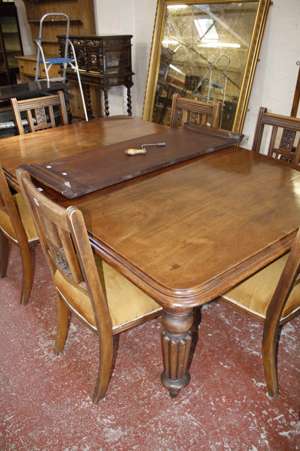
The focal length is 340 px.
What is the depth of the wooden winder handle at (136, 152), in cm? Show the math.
Edges: (124, 152), (146, 151)
Physical size ≈ 10.4 cm
Size in the image = √((146 - 124)² + (152 - 151)²) = 22 px
Depth = focal length · physical size / size in the image = 340 · 10.4 / 22 = 160.7 cm
